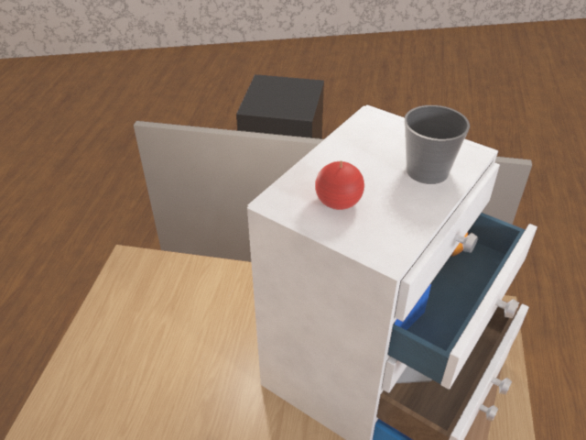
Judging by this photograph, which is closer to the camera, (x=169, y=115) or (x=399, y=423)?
(x=399, y=423)

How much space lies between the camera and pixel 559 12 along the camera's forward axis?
3793mm

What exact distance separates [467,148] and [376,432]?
0.49 metres

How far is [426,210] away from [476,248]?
23.0 centimetres

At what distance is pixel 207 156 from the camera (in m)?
1.44

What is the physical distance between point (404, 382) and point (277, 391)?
9.24 inches

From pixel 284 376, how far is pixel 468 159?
479mm

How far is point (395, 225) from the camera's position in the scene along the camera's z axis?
77.5 cm

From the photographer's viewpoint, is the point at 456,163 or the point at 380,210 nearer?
the point at 380,210

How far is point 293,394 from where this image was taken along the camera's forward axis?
103.9 centimetres

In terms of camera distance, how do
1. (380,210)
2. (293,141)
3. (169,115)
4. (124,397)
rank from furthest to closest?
(169,115) → (293,141) → (124,397) → (380,210)

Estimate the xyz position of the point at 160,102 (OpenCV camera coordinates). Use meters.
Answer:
(-0.699, -0.622, 3.087)

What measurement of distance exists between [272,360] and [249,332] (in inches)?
7.16

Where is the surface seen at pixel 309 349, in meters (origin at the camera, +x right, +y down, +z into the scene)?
(0.027, 0.203, 0.916)

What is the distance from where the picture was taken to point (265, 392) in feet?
3.56

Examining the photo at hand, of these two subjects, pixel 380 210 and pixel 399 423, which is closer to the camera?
pixel 380 210

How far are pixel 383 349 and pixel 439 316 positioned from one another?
127 mm

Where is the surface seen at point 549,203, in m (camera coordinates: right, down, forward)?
(1.086, -0.072, 2.469)

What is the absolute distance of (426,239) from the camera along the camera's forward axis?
754 millimetres

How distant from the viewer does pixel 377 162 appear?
0.88 meters

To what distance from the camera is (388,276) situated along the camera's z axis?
706 millimetres

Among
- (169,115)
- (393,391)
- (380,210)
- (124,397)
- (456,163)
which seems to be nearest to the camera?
(380,210)

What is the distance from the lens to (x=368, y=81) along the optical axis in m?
3.24
